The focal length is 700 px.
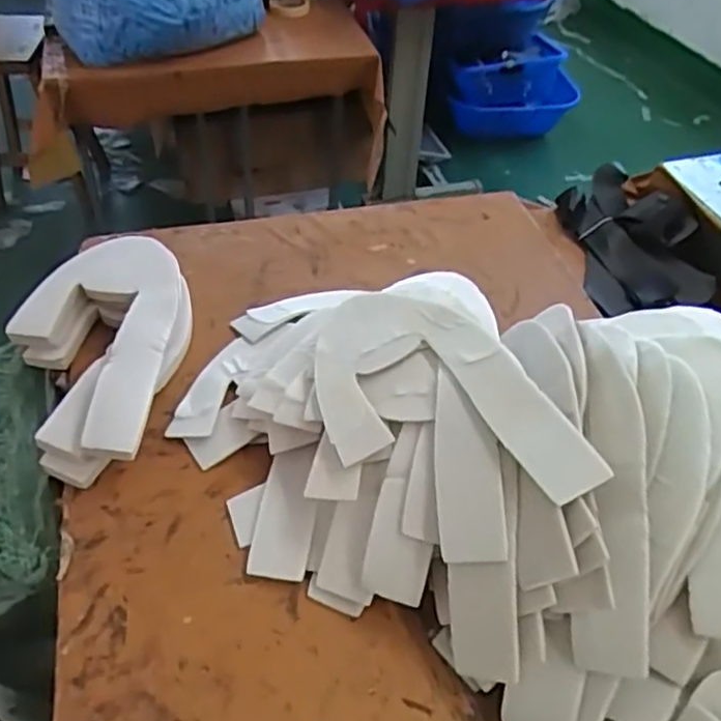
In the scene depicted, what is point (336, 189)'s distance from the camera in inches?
70.79

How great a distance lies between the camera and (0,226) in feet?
6.144

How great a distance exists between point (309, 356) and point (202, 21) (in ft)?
2.589

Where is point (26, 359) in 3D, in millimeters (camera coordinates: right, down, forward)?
(-395, -2, 817)

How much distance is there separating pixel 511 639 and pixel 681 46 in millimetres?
2563

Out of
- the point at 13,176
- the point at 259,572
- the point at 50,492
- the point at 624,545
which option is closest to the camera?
the point at 624,545

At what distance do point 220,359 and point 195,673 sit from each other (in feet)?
1.187

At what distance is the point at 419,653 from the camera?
2.056ft

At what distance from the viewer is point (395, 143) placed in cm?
186.1

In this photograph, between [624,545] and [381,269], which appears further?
[381,269]

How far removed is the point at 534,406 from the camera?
2.009 ft

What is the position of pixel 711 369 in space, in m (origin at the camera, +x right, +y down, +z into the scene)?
(0.319, 0.007, 0.640)

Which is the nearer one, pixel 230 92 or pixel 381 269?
pixel 381 269

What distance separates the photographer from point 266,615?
25.17 inches

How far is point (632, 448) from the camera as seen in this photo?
1.931ft

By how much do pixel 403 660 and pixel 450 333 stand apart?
30.8 centimetres

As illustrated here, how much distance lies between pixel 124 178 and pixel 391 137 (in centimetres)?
84.8

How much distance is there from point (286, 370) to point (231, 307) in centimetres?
19.3

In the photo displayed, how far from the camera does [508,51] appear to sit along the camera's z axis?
208.6cm

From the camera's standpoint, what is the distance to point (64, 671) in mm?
597

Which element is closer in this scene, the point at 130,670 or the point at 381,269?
the point at 130,670

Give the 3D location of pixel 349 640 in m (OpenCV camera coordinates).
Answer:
(-0.010, 0.249, 0.632)

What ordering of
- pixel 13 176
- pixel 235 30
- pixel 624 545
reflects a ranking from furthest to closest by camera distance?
1. pixel 13 176
2. pixel 235 30
3. pixel 624 545
